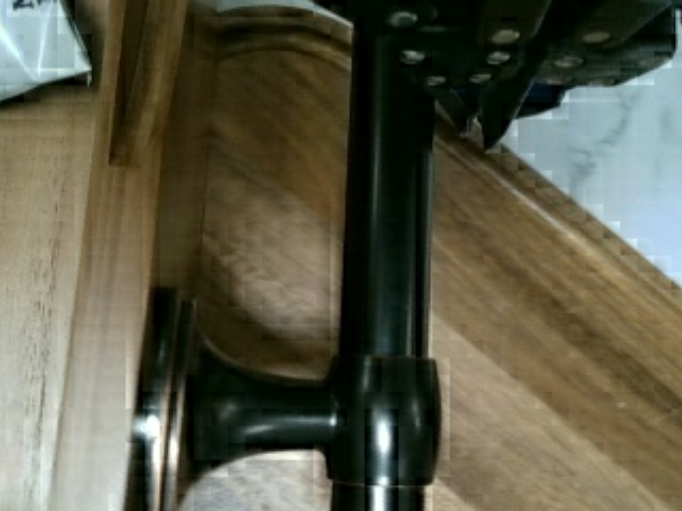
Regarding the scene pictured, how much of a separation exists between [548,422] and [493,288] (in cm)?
4.8

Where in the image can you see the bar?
(384, 265)

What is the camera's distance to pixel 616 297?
0.23 meters

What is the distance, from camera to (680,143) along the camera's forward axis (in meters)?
0.25

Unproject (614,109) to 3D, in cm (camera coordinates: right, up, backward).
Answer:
(10.5, 5.6, -25.1)

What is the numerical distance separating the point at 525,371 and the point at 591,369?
0.02 meters

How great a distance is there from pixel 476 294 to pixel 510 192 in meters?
0.04

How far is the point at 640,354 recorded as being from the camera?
229 millimetres

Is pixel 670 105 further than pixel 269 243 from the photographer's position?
Yes

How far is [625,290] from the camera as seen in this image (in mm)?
231

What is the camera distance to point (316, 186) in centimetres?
22.2

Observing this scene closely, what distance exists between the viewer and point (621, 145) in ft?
0.82

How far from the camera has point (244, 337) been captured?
0.21m

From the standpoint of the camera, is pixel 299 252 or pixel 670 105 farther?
pixel 670 105

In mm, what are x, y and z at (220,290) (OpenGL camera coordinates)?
(-39, -11, -213)

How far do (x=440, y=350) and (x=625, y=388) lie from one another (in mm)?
67

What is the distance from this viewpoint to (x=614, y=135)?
24.9cm
